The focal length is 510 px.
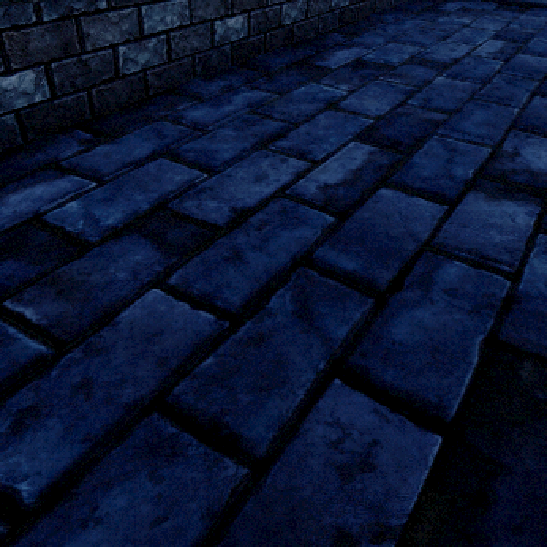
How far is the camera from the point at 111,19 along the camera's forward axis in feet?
7.52

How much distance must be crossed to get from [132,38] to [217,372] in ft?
6.38

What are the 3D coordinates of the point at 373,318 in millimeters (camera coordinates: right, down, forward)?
(265, 120, 1353)

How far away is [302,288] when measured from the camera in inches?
56.7

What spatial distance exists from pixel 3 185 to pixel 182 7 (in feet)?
4.67

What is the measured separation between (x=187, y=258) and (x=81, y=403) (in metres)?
0.58

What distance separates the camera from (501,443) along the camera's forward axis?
1.09 metres

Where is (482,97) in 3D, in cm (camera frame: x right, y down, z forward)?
(118, -99, 287)

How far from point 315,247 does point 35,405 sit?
90 centimetres

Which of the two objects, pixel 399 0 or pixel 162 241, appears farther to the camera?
pixel 399 0

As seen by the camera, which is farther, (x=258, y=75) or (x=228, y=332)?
(x=258, y=75)

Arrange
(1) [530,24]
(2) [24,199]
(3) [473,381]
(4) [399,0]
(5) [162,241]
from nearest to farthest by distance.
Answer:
(3) [473,381], (5) [162,241], (2) [24,199], (1) [530,24], (4) [399,0]

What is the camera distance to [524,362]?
128 cm

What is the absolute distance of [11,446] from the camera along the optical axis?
3.26ft

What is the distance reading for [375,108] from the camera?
269cm

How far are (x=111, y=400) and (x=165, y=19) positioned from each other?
2166 mm

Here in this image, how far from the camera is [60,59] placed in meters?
2.15

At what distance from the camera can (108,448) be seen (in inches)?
39.7

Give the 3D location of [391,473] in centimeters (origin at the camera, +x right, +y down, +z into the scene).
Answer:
(23, 39, 100)

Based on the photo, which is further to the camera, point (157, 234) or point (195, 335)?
point (157, 234)

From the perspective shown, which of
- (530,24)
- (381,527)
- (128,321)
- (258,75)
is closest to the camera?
(381,527)

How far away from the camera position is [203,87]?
2784 millimetres

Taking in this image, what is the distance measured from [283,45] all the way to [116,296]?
2823mm
